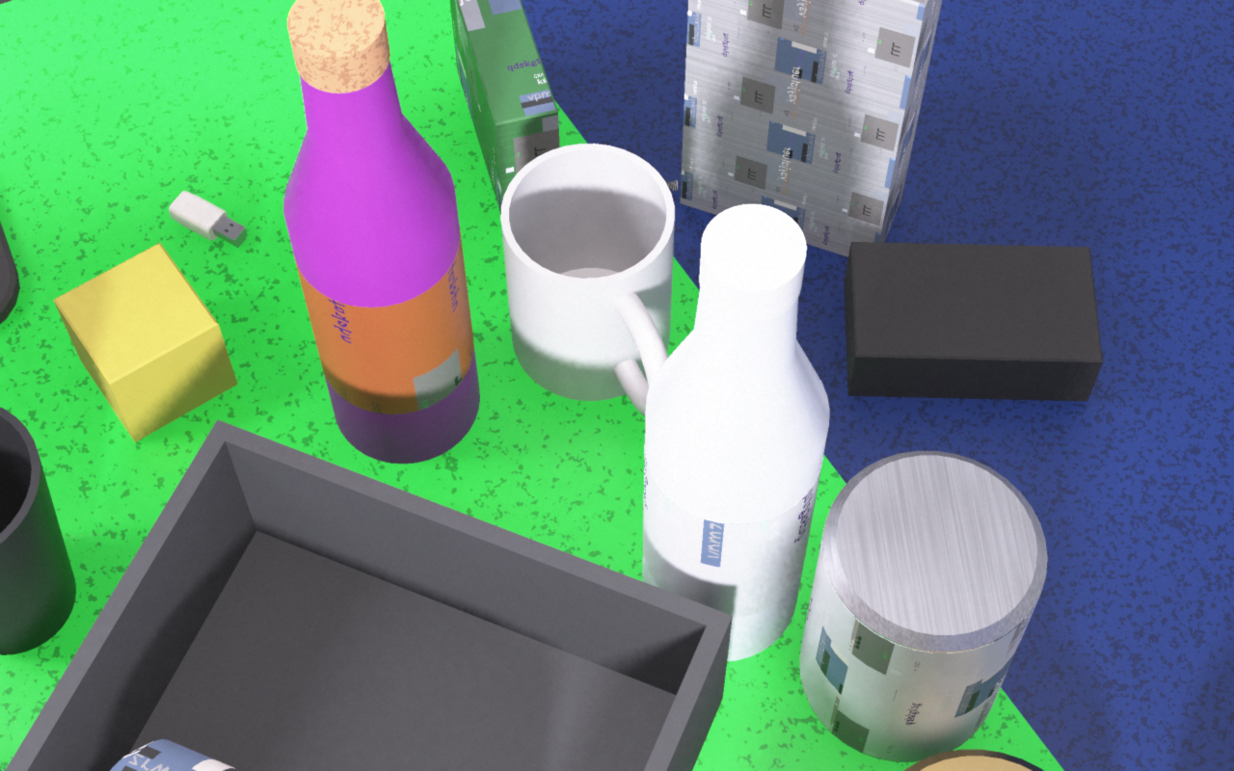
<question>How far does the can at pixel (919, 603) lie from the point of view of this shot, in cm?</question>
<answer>Around 64 centimeters</answer>
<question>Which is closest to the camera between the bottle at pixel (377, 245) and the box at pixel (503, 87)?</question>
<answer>The bottle</answer>
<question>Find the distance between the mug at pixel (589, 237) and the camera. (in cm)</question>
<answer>Around 81 centimeters</answer>
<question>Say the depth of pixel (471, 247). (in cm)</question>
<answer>Around 84 centimeters</answer>
